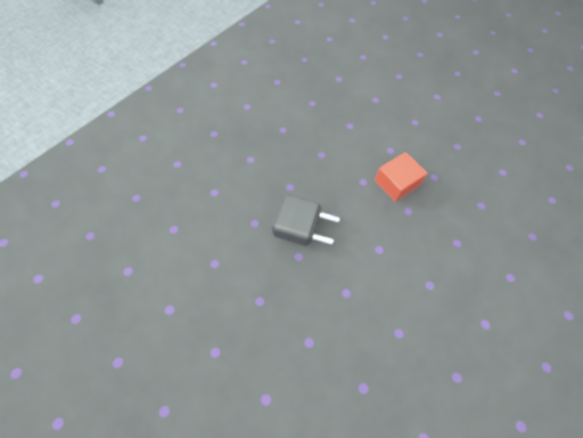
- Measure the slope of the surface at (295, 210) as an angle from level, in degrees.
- ~0°
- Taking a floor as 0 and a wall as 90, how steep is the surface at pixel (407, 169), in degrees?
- ~0°
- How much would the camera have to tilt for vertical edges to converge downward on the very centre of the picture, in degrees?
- ~28°
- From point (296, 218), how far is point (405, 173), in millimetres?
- ~95 mm
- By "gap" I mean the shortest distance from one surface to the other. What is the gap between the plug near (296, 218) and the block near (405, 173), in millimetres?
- ~50 mm
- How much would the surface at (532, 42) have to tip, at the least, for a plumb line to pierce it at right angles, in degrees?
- ~0°
